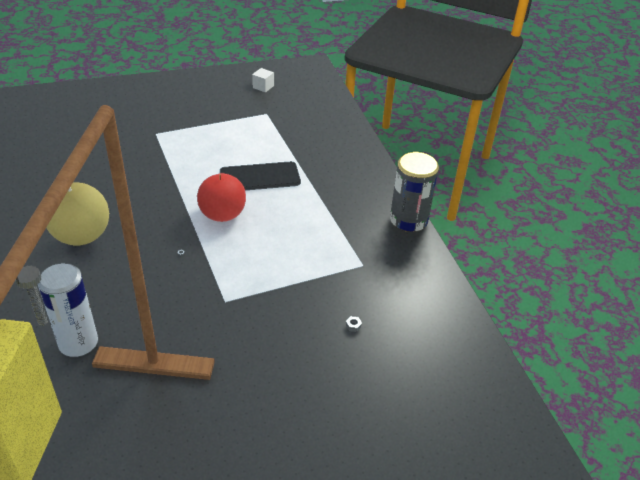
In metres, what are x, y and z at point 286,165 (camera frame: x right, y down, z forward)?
(-0.062, -0.137, 1.284)

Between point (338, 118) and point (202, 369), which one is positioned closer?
point (202, 369)

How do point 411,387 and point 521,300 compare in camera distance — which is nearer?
point 411,387

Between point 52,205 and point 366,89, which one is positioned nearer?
point 52,205

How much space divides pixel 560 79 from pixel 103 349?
8.104 ft

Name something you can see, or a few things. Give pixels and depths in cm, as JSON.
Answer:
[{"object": "block", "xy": [263, 80], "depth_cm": 147.4}, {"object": "can", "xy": [68, 309], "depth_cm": 88.7}]

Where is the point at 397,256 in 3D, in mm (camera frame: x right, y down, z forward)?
(126, 27, 1130)

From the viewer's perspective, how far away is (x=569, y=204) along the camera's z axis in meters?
2.27

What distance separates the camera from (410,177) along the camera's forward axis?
1.10m

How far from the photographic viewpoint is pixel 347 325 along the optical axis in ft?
3.31

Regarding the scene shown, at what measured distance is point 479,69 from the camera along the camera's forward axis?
6.456ft

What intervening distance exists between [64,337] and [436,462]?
0.51 meters

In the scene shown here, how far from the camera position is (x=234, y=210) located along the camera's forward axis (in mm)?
1137

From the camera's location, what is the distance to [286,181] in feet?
4.10

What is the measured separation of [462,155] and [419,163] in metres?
0.95

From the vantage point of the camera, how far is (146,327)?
2.903ft

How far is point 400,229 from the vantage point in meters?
1.18

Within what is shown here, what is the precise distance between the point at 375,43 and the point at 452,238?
0.63 m
